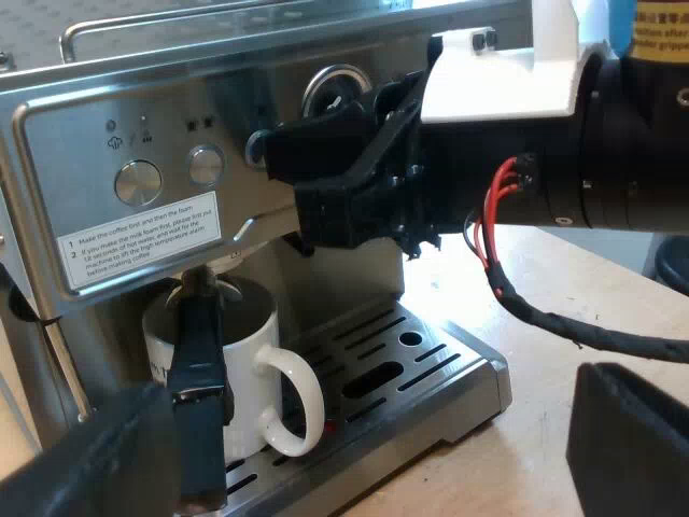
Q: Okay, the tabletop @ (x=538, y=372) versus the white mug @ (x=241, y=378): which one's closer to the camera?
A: white mug
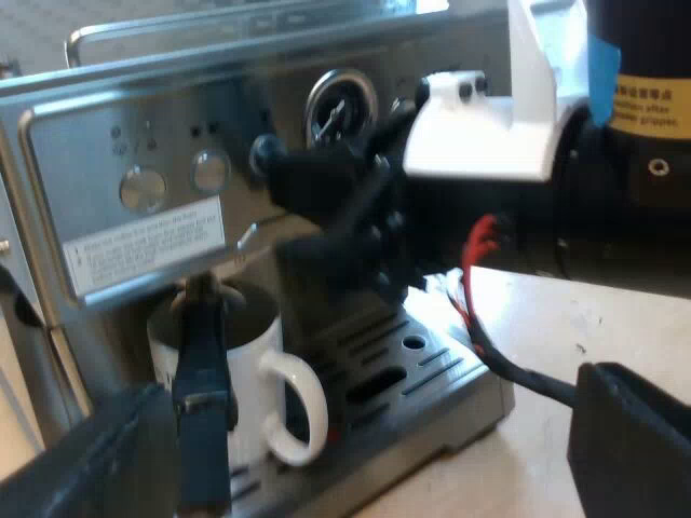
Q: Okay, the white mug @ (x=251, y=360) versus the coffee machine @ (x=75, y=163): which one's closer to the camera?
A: coffee machine
